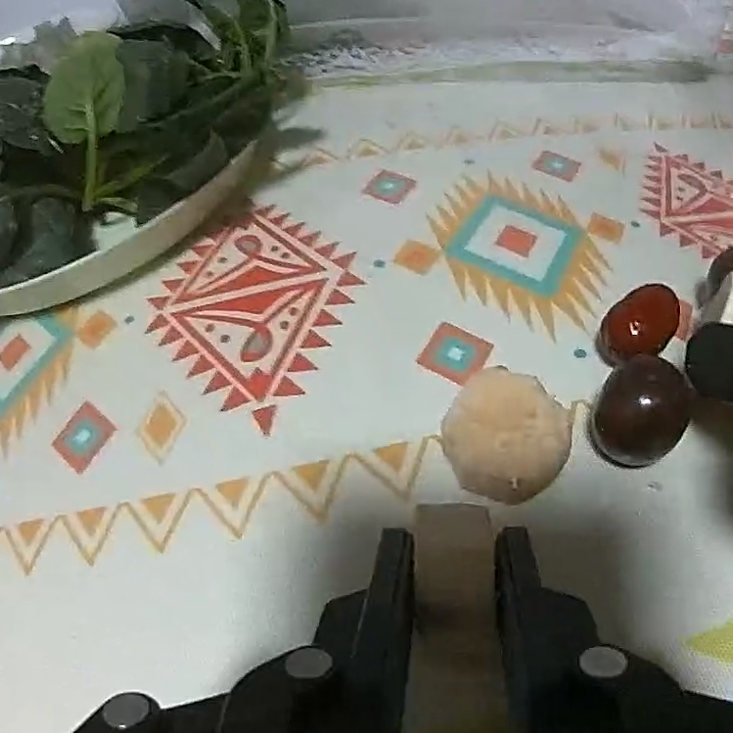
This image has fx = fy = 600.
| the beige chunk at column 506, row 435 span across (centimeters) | 2.9 |
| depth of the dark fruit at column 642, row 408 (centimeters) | 13.6 |
